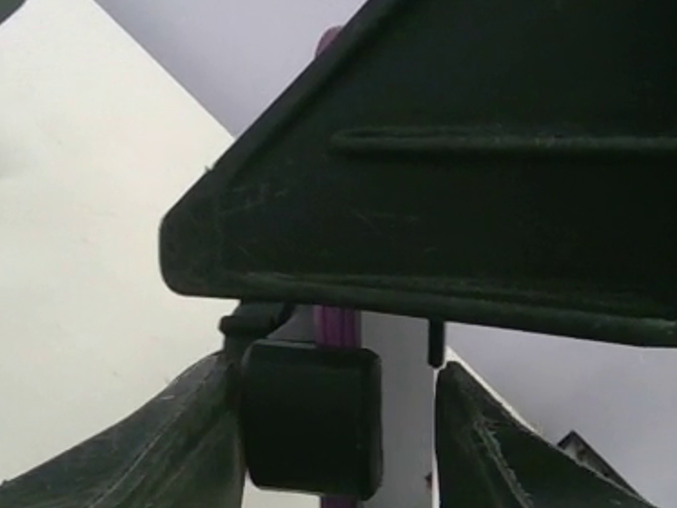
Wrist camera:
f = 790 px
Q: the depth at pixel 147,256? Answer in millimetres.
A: 519
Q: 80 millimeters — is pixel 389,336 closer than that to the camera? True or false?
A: False.
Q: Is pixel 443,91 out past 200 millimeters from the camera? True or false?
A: False.
